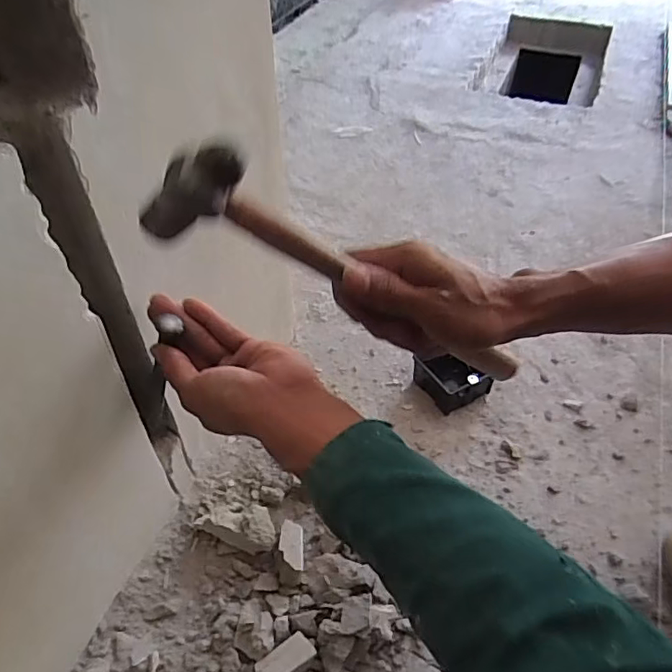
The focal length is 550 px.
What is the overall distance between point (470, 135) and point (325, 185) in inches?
14.51

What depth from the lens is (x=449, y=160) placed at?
1117 mm

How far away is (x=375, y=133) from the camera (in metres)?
1.210

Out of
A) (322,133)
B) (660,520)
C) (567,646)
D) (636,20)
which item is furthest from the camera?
(636,20)

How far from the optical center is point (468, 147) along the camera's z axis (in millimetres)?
1144

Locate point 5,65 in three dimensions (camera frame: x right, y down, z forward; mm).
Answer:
(-191, -156, 331)

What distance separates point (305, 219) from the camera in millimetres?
964

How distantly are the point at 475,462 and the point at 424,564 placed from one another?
34.5cm

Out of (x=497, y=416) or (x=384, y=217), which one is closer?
(x=497, y=416)

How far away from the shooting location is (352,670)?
1.537 ft

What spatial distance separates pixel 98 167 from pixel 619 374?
65.1 centimetres

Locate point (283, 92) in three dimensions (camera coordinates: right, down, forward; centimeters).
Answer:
(-12.6, -59.5, 137.6)

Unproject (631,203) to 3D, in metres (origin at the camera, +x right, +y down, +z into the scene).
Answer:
(0.538, -0.239, 0.990)

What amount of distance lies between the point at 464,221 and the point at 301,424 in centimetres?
70.4

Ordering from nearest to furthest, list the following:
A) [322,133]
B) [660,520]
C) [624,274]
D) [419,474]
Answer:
1. [419,474]
2. [624,274]
3. [660,520]
4. [322,133]

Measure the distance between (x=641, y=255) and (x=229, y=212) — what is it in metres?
0.279

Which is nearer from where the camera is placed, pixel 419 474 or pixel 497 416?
pixel 419 474

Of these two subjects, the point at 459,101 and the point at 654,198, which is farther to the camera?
the point at 459,101

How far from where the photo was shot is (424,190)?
1.035 m

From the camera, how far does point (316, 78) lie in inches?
56.63

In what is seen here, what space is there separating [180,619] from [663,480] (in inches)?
21.01

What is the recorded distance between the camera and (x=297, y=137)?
1187 mm

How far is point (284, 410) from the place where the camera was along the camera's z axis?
1.169ft
